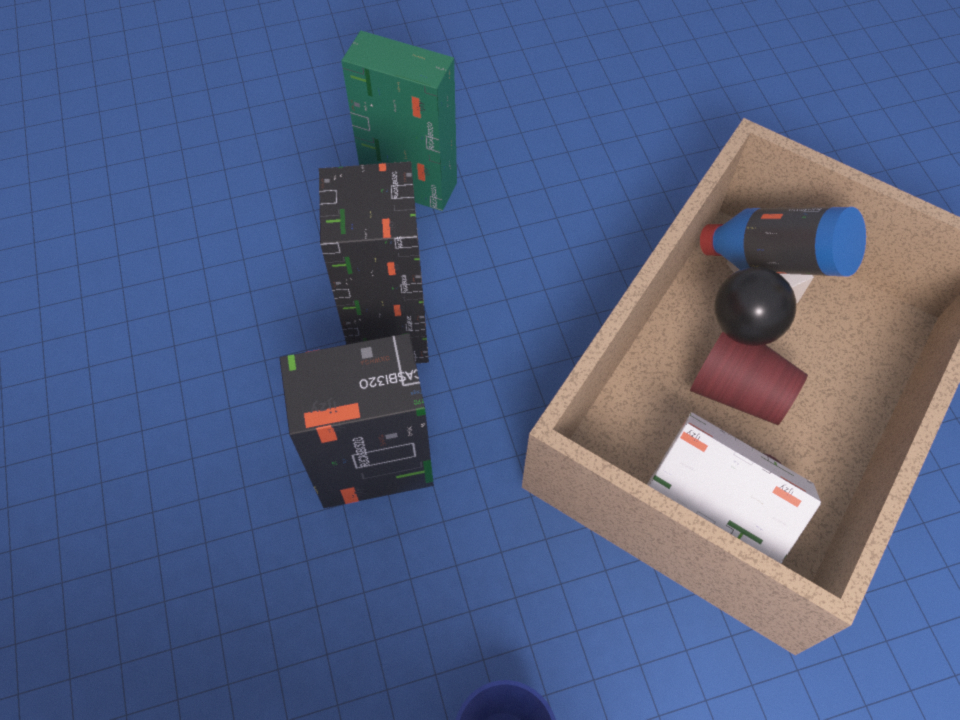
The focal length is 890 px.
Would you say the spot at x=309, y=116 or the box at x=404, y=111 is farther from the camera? the spot at x=309, y=116
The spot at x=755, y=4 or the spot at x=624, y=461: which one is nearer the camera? the spot at x=624, y=461
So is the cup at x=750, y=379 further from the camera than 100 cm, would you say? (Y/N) N
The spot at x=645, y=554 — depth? 74 cm
